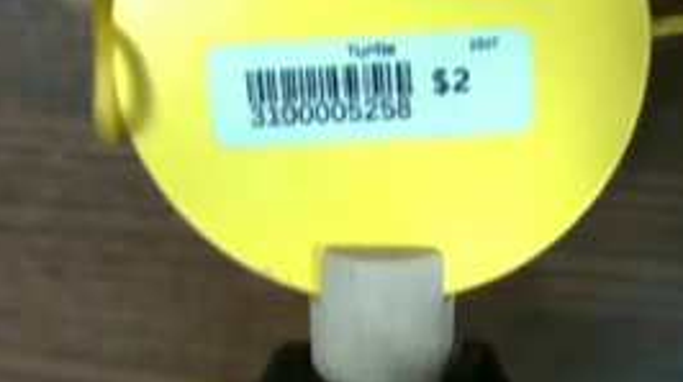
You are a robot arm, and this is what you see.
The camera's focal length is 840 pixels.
Is the point at 109,55 less than 50 mm out from the lens?
=> nope
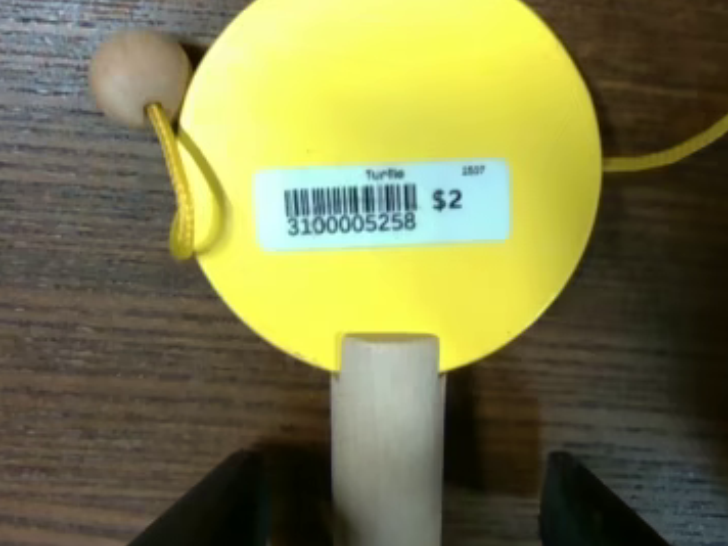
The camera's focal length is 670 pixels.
Is the point at 119,101 less than 36 mm out from the lens?
=> nope
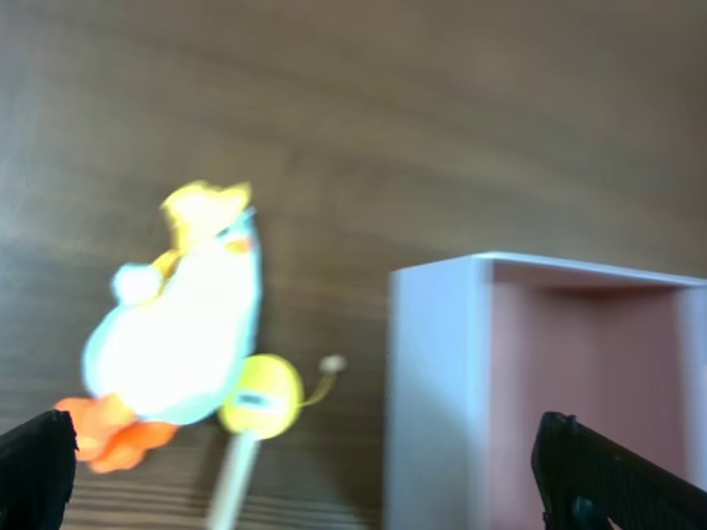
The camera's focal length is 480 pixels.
Is the point at 464,25 less than 300 mm out from the lens?
=> nope
